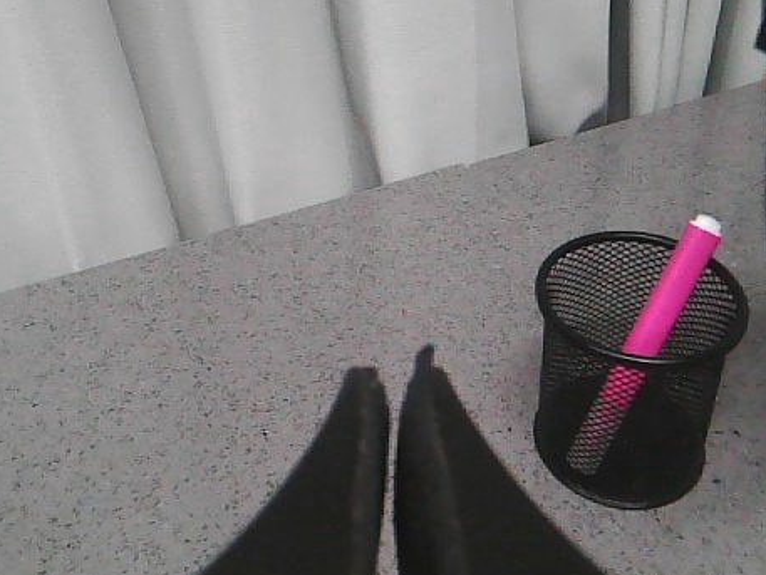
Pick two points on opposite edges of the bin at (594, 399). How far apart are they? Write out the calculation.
True span ~ 12.4 cm
Edge pixels: (639, 505), (642, 234)
Span in pixels = sqrt((642 - 639)**2 + (505 - 234)**2) = 271 px
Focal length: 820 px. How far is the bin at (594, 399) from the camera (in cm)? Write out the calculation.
Depth = focal length * true span / span in pixels = 820 * 12.4 / 271 = 37.5 cm
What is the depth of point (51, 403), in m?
0.451
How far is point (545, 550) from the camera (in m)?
0.071
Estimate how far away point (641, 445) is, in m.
0.365
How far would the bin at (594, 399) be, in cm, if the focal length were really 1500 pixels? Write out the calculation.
Depth = focal length * true span / span in pixels = 1500 * 12.4 / 271 = 68.6 cm
